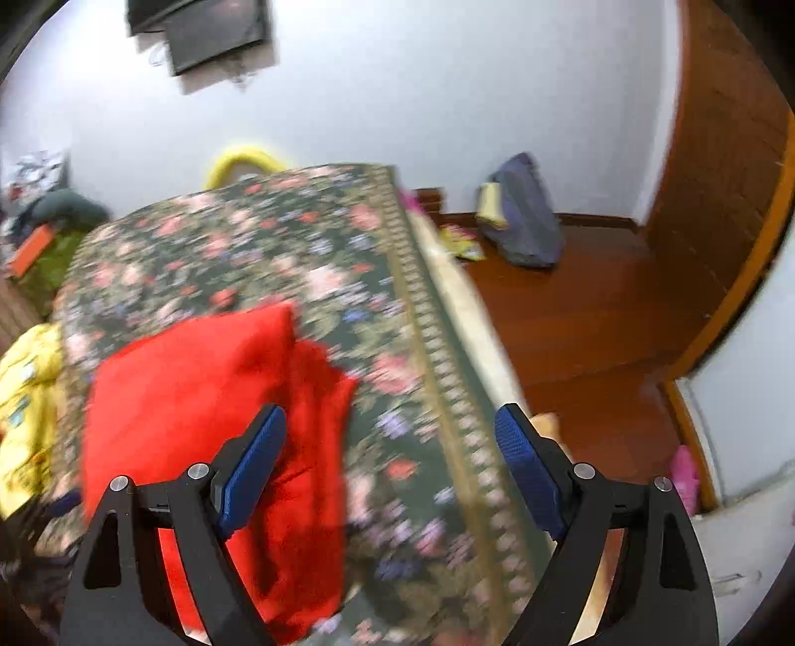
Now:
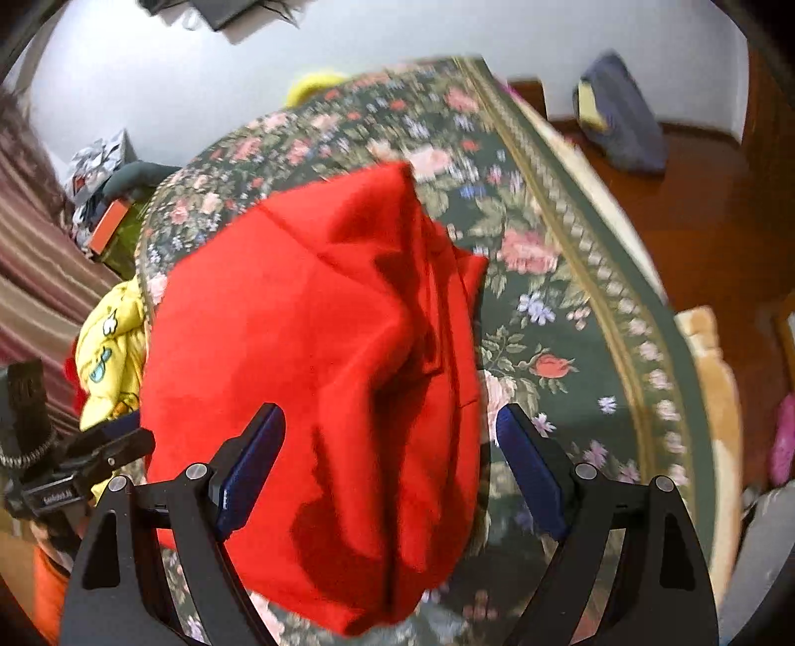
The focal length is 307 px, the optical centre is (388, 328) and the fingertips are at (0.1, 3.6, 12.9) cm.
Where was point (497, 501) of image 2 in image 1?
[359, 562]
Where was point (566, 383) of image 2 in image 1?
[409, 482]
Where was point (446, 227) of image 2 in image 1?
[328, 350]
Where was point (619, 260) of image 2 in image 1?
[468, 382]
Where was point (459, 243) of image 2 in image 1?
[339, 363]
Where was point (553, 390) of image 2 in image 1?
[400, 486]
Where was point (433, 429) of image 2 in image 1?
[304, 512]
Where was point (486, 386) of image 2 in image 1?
[347, 483]
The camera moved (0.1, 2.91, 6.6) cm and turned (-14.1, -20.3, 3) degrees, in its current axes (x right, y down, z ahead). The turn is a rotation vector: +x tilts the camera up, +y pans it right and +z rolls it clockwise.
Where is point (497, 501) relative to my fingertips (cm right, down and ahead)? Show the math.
In image 1: (359, 562)
Lens distortion: too large to triangulate
Estimated depth: about 11.6 cm
Right of the camera: about 4.9 cm
Down from the camera: about 7.8 cm
Offset = (right, down, depth) - fingertips = (4.9, 7.8, 11.6) - (0.1, 3.6, 12.9) = (4.8, 4.2, -1.3) cm
Is that point where the fingertips would close? no
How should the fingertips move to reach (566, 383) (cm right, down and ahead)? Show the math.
In image 1: (409, 482)
Lens distortion: too large to triangulate
Estimated depth: about 13.6 cm
Right of the camera: about 9.1 cm
Down from the camera: about 2.8 cm
Offset = (right, down, depth) - fingertips = (9.1, 2.8, 13.6) - (0.1, 3.6, 12.9) = (9.0, -0.8, 0.7) cm
Is that point where the fingertips would close? no
